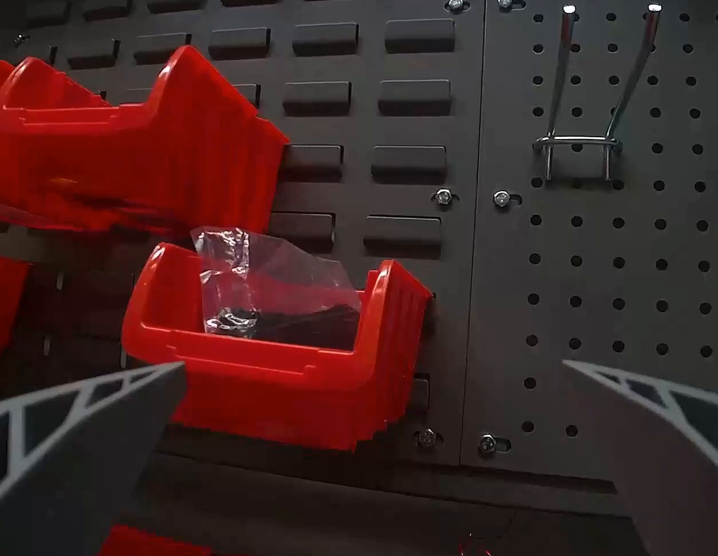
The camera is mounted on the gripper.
<question>Tell me the distance from the viewpoint to point column 578, row 249. Roughly is fine.</question>
<answer>34 cm</answer>
<question>Is point column 263, row 224 less than 30 cm out from the lens? (yes/no)</question>
<answer>no</answer>
<question>Which is farther out, point column 205, row 472 or the pegboard near column 652, row 258?</question>
<answer>point column 205, row 472</answer>
<question>What depth would a depth sensor at the camera report for point column 452, row 533? Roughly is fine.</question>
<answer>34 cm</answer>
<question>Checking: how far is point column 674, row 287 from my camera right now? Roughly is fine.</question>
<answer>32 cm</answer>
<question>Estimate how far from the lens point column 496, row 453 is. Roughly is fine.</question>
<answer>33 cm</answer>
